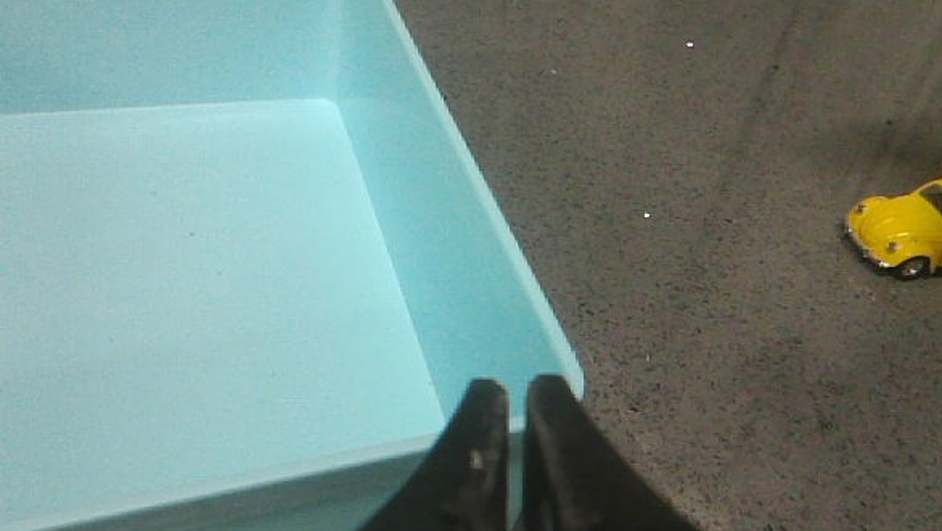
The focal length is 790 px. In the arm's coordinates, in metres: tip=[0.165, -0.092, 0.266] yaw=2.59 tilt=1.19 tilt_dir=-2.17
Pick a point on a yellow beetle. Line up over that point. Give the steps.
Yellow beetle: pixel (941, 226)
Where the gripper would land: below the picture
Offset right in the picture ≈ 0.242 m
Offset up in the picture ≈ 0.248 m
Picture right, in the arm's axes = (cos(yaw), sin(yaw)) = (cos(2.59), sin(2.59)) = (-0.852, 0.524)
Picture up, in the arm's axes = (-sin(yaw), cos(yaw)) = (-0.524, -0.852)
Move = offset right * picture right + offset up * picture up = 0.242 * (-0.852, 0.524) + 0.248 * (-0.524, -0.852) = (-0.336, -0.084) m
Target = tip + move = (0.165, -0.092) + (-0.336, -0.084) = (-0.171, -0.176) m
Distance to move = sqrt((-0.336)^2 + (-0.084)^2) = 0.346 m
Lined up before the move (within 0.02 m)? 0.346 >= 0.02, so no
